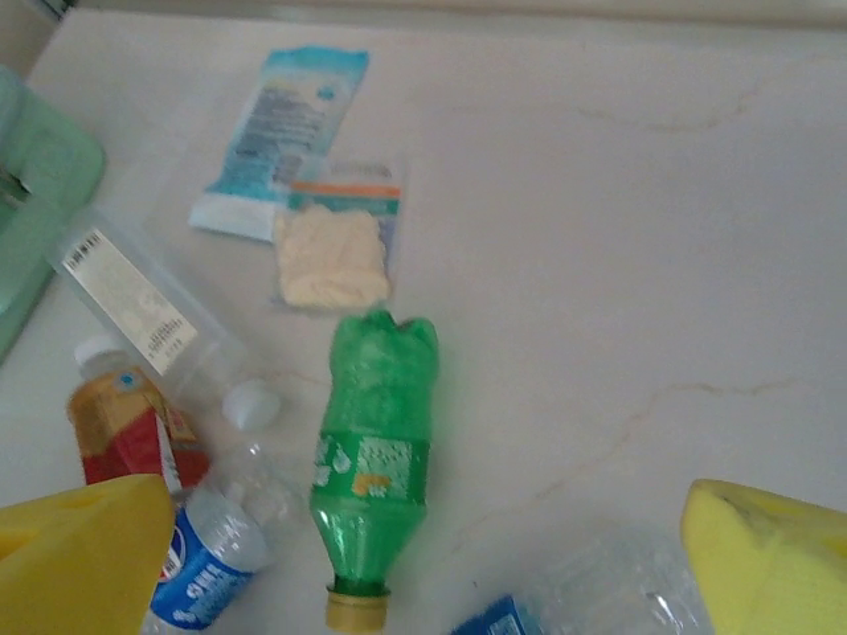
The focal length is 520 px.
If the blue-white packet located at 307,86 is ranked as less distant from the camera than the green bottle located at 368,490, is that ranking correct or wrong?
Wrong.
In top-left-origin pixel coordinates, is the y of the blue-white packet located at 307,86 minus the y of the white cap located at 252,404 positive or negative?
Negative.
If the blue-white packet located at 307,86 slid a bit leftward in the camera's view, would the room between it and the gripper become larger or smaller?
Larger.
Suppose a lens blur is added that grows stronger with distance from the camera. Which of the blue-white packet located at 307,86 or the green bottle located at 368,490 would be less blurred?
The green bottle.
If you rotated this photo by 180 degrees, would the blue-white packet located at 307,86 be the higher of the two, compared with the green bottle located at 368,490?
No.
